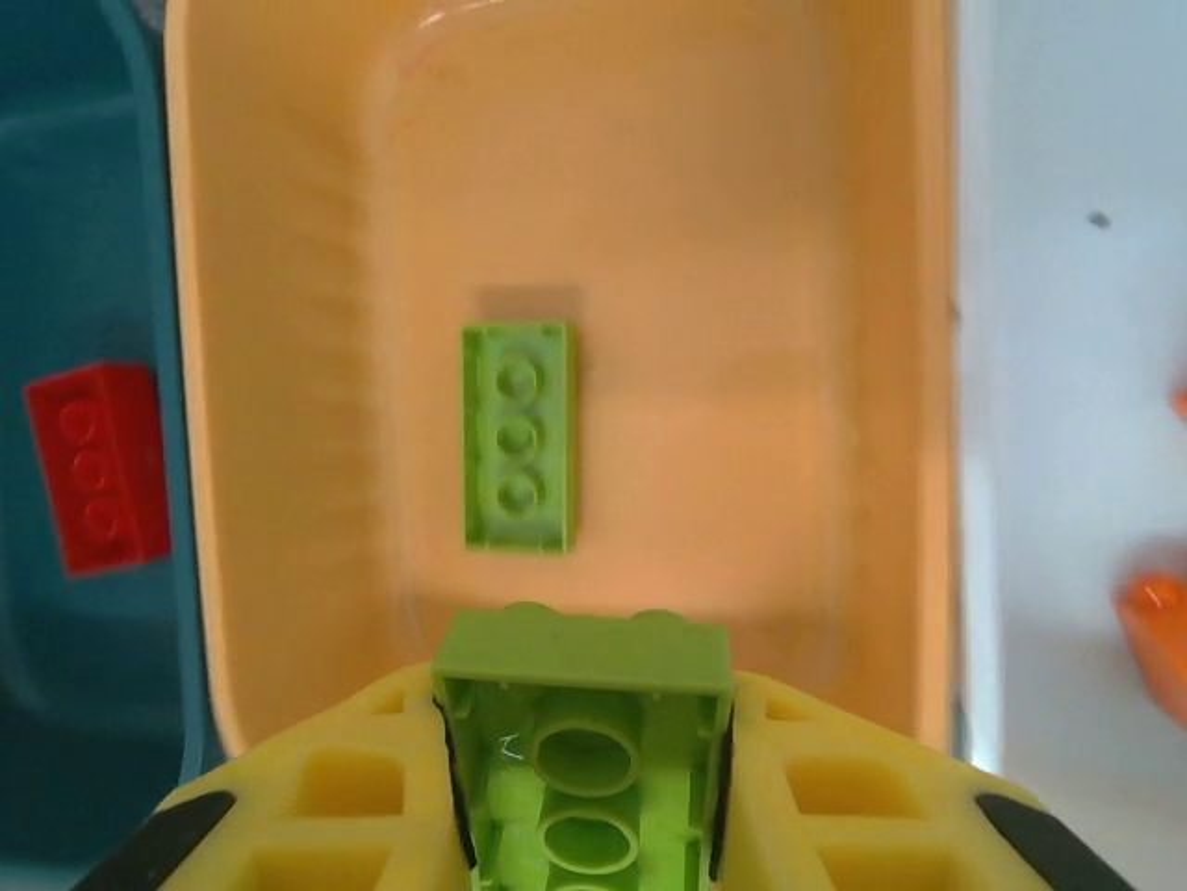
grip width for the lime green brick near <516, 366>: 3.2 cm
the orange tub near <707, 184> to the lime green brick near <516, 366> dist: 7.1 cm
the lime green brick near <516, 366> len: 6.3 cm
